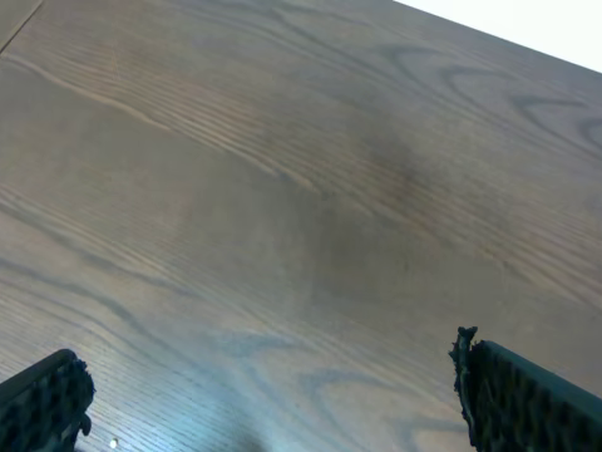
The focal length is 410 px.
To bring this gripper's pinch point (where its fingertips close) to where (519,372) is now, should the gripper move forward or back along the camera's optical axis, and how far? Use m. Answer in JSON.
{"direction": "back", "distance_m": 0.017}

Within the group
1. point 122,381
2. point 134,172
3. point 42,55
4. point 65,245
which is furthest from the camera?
point 42,55

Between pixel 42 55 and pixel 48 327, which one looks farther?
pixel 42 55

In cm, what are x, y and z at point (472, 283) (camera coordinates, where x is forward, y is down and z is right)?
(51.3, 7.0, 20.9)

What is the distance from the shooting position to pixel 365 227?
1.732 ft

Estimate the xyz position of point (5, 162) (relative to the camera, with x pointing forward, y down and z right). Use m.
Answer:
(0.524, -0.086, -0.402)

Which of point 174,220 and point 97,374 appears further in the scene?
point 174,220

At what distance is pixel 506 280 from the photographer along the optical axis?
51.7 cm

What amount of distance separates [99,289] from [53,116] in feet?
0.87

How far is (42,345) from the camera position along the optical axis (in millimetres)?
454

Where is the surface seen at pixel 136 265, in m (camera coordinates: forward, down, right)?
(0.492, 0.049, -0.205)

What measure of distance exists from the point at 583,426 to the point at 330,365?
42.6cm

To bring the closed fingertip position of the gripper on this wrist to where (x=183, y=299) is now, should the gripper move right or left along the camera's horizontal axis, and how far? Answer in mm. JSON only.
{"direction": "left", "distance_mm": 135}

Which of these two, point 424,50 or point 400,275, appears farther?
point 424,50

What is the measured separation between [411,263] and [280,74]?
1.075 feet

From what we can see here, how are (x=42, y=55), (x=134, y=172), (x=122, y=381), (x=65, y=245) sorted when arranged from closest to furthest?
1. (x=122, y=381)
2. (x=65, y=245)
3. (x=134, y=172)
4. (x=42, y=55)

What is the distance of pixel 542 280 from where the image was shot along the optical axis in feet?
1.71

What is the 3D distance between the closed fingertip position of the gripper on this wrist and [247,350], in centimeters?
39.3

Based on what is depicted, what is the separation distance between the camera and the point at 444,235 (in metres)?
0.53

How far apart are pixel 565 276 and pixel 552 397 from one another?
53.8cm

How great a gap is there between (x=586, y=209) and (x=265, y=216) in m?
0.42

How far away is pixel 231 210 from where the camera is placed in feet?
1.72

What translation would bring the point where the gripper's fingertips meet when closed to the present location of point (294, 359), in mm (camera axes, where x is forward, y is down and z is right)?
(374, 120, -2)

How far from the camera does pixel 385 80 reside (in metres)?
0.61

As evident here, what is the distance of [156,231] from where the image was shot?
50.7 cm

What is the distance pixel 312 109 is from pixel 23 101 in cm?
41.7

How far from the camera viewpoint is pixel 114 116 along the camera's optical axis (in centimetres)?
55.8
